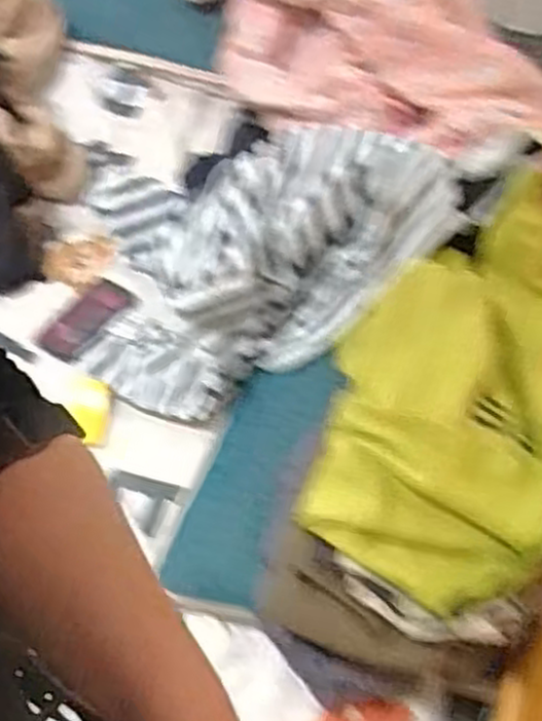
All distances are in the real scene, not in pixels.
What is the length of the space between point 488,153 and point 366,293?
0.230m

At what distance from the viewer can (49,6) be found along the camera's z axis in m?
1.514

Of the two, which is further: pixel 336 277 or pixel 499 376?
pixel 336 277

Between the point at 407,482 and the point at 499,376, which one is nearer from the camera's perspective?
the point at 407,482

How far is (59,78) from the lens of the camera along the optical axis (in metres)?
1.536

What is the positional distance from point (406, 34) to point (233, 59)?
0.866 feet

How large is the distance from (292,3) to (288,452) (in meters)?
0.798

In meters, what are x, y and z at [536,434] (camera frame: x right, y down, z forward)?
(0.290, 0.085, 0.863)

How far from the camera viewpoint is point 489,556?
2.500 feet

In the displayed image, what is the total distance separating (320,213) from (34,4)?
769 mm

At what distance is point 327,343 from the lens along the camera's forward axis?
1032 millimetres

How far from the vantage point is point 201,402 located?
41.77 inches

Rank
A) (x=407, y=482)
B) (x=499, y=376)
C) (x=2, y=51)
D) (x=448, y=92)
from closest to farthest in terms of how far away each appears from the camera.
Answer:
(x=407, y=482), (x=499, y=376), (x=448, y=92), (x=2, y=51)

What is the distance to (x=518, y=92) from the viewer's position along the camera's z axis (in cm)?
129.9

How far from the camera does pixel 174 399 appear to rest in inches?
41.96

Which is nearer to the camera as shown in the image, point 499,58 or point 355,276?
point 355,276

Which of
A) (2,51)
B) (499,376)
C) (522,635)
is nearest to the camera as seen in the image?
(522,635)

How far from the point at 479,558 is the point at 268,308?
1.429 ft

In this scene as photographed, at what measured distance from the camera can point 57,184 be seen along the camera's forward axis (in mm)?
1297

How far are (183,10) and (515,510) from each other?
1.064 meters

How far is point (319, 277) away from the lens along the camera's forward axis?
3.464ft

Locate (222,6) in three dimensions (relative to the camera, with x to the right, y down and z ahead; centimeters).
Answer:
(-7.6, -54.5, 144.6)

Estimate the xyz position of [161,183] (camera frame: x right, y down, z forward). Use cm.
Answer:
(-16.4, -25.1, 129.5)
